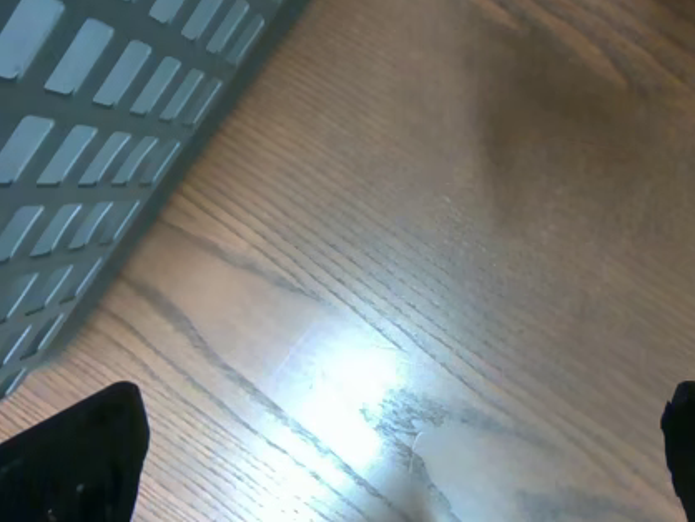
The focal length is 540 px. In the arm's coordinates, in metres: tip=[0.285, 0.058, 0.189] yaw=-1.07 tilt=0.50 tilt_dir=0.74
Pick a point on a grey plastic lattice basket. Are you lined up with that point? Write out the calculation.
Grey plastic lattice basket: pixel (69, 40)
Spot straight below the gripper: (444, 297)
Gap right in the image ~ -0.108 m
Gap up in the image ~ 0.090 m
Image right, in the arm's axes = (cos(yaw), sin(yaw)) = (cos(-1.07), sin(-1.07)) = (0.480, -0.877)
Image up, in the arm's axes = (-sin(yaw), cos(yaw)) = (0.877, 0.480)
Move = gap right * image right + gap up * image up = -0.108 * (0.480, -0.877) + 0.090 * (0.877, 0.480) = (0.027, 0.138) m
New position = tip + move = (0.285, 0.058) + (0.027, 0.138) = (0.312, 0.196) m
Distance to move = sqrt(0.027**2 + 0.138**2) = 0.141 m
Lined up (within 0.02 m)? 0.141 >= 0.02, so no
